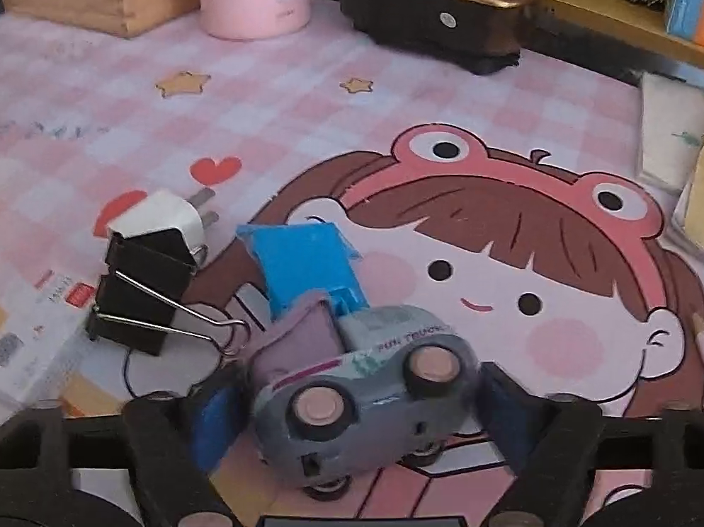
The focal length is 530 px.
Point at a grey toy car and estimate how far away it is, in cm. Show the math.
Pixel: (372, 387)
Edges: (252, 422), (466, 341)
Size in the image = sqrt((466 - 252)^2 + (422 - 341)^2) = 229 px
Actual size: about 4.9 cm
Distance = focal length * actual size / size in the image = 530 * 4.9 / 229 = 11.3 cm
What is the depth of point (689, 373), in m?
0.164
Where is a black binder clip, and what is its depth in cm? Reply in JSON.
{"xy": [156, 247], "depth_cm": 15.3}
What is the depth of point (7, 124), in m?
0.279
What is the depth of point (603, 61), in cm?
35.9
